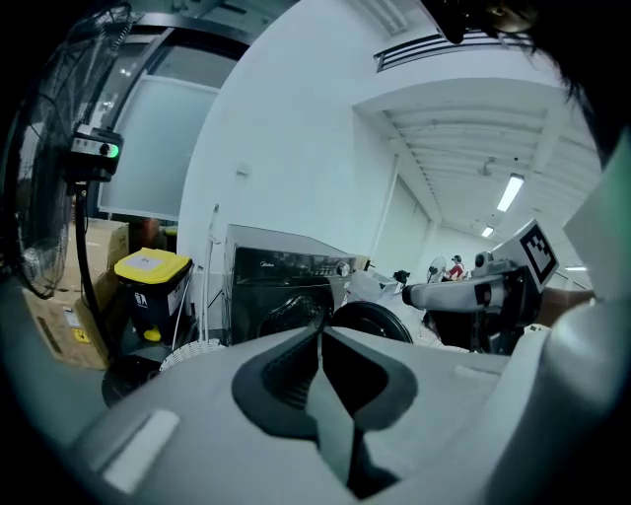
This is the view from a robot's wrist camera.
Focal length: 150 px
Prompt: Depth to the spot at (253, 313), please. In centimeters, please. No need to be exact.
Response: 51 centimeters

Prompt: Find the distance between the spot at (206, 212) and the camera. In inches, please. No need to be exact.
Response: 34 inches

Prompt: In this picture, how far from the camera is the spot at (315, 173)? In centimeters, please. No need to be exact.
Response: 127 centimeters

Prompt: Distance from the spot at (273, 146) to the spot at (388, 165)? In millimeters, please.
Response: 1777 millimeters

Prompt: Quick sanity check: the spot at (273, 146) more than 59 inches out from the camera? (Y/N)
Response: N

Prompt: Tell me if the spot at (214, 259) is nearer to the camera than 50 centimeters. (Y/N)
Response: N

